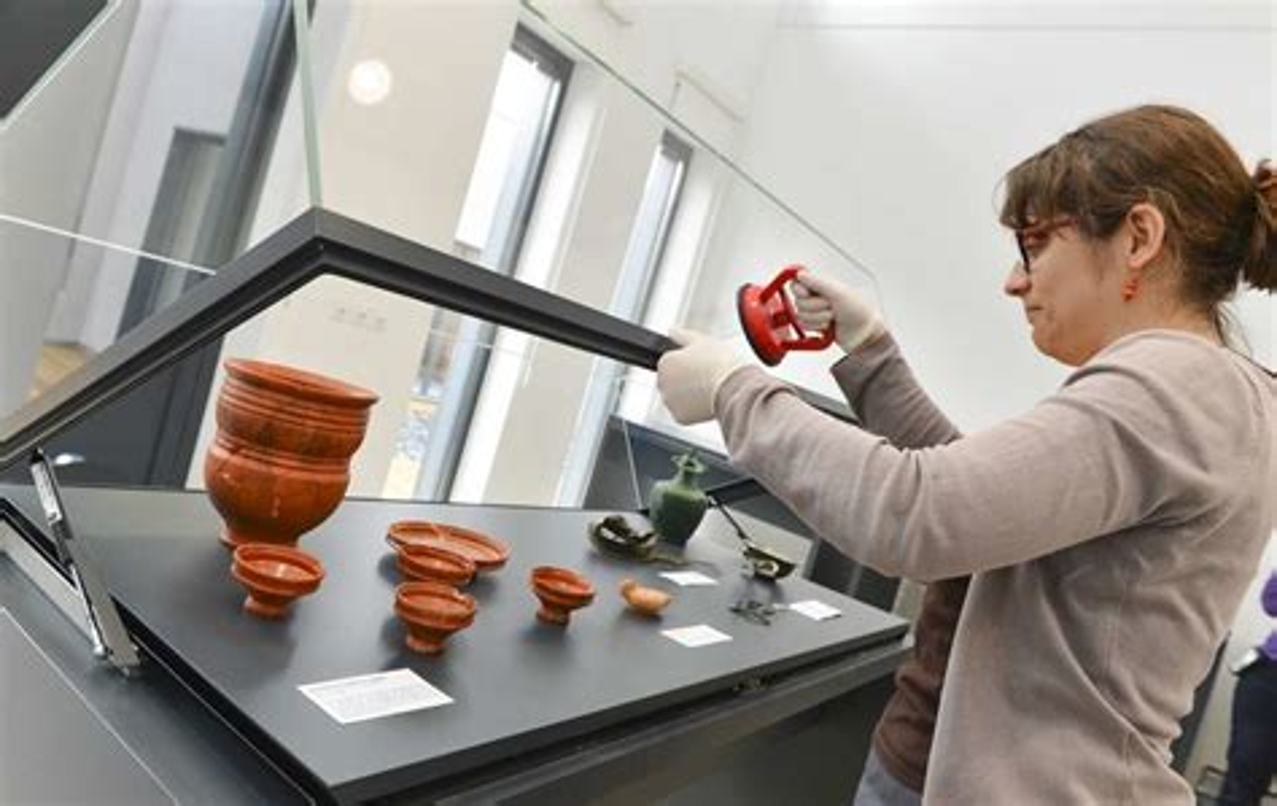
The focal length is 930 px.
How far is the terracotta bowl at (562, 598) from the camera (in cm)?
101.0
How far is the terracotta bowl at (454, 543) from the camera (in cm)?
114.0
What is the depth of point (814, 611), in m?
1.493
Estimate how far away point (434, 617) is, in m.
0.834
